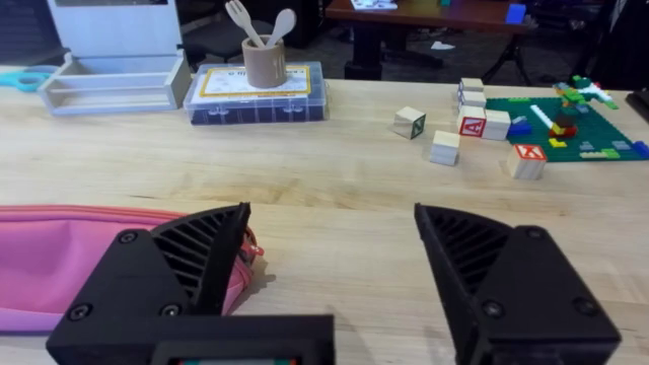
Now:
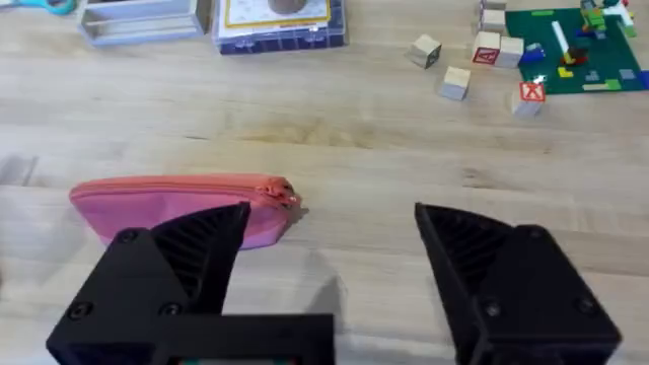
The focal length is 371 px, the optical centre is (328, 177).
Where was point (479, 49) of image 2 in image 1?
[464, 119]
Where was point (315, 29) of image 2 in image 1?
[295, 99]
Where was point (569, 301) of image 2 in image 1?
on the gripper
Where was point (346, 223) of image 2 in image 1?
[325, 293]
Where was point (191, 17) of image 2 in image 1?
[166, 92]
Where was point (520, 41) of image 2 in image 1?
[505, 113]
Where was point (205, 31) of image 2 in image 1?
[179, 105]
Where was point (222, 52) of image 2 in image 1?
[193, 121]
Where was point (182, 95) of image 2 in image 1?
[138, 157]
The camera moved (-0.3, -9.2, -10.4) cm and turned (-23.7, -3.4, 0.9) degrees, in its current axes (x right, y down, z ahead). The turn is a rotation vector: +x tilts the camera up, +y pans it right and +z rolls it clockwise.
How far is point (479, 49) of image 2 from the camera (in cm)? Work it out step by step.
In image 1: (464, 119)
Lens distortion: small
Corrected for the turn = (464, 119) rotated by (23.7, 3.4, -0.9) degrees = (514, -68)
Parallax in y = -68 - 49 = -117 px
Pixels from centre = -68 - 177 = -245 px
Depth = (focal length · move down - pixels from centre · move ahead) / parallax = (371 · (-9.2) - (-245) · (-10.4)) / (-117) = (-3413.2 - 2548) / (-117) = -5961.2 / (-117) = 51.0 cm
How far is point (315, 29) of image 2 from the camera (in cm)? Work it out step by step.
In image 1: (295, 99)
Lens distortion: small
Corrected for the turn = (295, 99) rotated by (23.7, 3.4, -0.9) degrees = (310, -87)
Parallax in y = -87 - 29 = -116 px
Pixels from centre = -87 - 177 = -264 px
Depth = (focal length · move down - pixels from centre · move ahead) / parallax = (371 · (-9.2) - (-264) · (-10.4)) / (-116) = (-3413.2 - 2745.6) / (-116) = -6158.8 / (-116) = 53.1 cm
